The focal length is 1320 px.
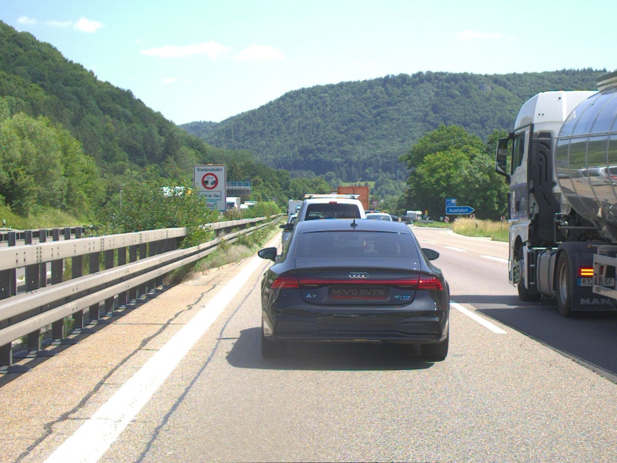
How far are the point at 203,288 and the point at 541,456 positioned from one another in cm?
1710

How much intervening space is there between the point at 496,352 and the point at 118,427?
605 cm

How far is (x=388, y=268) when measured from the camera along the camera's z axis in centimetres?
1217

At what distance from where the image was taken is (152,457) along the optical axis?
8181 millimetres

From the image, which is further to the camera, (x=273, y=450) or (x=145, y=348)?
(x=145, y=348)

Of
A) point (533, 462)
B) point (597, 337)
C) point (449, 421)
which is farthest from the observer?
point (597, 337)

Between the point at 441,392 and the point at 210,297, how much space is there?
12.1 metres

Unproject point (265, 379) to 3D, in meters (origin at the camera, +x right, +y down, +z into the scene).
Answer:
(-0.38, 1.31, 11.79)

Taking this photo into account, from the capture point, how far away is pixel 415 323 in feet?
39.5

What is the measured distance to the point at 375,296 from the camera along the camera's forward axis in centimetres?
1206

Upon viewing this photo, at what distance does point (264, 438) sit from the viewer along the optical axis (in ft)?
28.9

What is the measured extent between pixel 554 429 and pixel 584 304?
9701mm

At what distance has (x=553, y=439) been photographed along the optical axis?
29.0ft

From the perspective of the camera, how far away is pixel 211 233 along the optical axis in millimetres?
29458

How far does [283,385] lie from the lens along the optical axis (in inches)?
448

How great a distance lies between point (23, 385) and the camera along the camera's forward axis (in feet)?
37.1

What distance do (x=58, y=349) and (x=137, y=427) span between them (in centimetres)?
470

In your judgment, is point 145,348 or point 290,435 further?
point 145,348

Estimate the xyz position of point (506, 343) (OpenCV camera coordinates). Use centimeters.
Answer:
(228, 129, 1521)

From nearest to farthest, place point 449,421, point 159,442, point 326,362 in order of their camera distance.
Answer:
point 159,442
point 449,421
point 326,362

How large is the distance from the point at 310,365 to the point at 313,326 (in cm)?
91

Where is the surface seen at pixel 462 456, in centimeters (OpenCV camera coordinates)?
(96, 139, 821)
